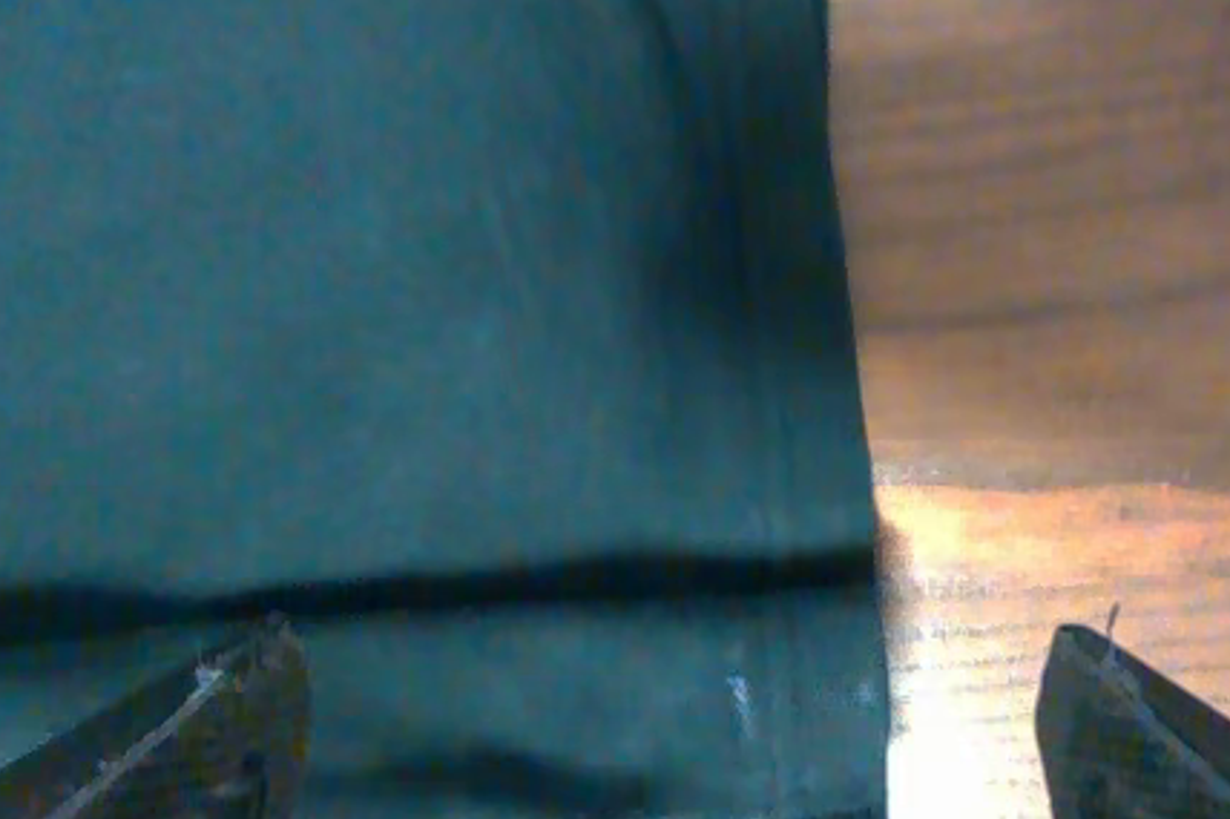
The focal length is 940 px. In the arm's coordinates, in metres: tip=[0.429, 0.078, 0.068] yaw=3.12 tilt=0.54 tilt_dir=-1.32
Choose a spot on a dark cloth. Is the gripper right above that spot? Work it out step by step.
Dark cloth: pixel (303, 242)
Where the gripper would land: (743, 582)
Error right in the image: about -0.088 m
Error up in the image: about 0.065 m
Image right, in the arm's axes = (cos(yaw), sin(yaw)) = (cos(3.12), sin(3.12)) = (-1.000, 0.022)
Image up, in the arm's axes = (-sin(yaw), cos(yaw)) = (-0.022, -1.000)
Move = error right * image right + error up * image up = -0.088 * (-1.000, 0.022) + 0.065 * (-0.022, -1.000) = (0.087, -0.067) m
Goal = tip + move = (0.429, 0.078) + (0.087, -0.067) = (0.516, 0.011) m
Length of the move = sqrt(0.087^2 + (-0.067)^2) = 0.110 m
Lined up (within 0.02 m)? 0.110 >= 0.02, so no
